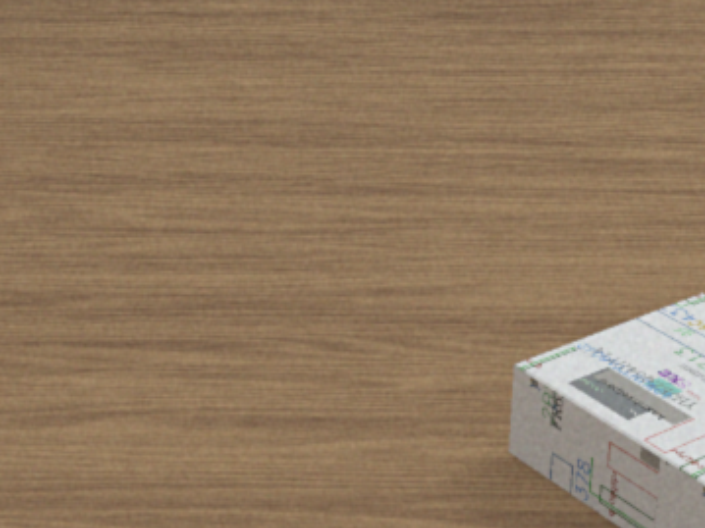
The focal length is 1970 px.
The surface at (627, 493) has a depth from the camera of 658mm.
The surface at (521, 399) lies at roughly 692mm from the camera.
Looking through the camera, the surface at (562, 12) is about 1110mm away.
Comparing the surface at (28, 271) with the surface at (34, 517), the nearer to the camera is the surface at (34, 517).
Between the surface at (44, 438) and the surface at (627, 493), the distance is 210mm.
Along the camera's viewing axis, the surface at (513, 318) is 796mm out.
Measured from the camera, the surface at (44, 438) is 711mm away.
